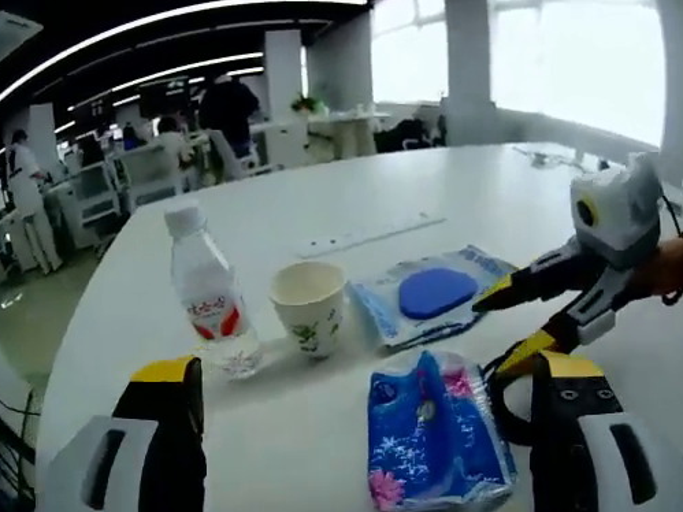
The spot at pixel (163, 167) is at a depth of 2.0 metres.
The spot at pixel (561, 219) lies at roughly 0.5 metres from the camera.
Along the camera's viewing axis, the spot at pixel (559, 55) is 1.4 metres out.
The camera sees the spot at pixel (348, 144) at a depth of 3.6 metres.
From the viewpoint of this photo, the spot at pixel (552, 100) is 1.7 metres away.
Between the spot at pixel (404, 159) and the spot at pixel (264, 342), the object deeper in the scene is the spot at pixel (404, 159).
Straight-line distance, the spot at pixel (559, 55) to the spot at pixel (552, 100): 0.4 metres.
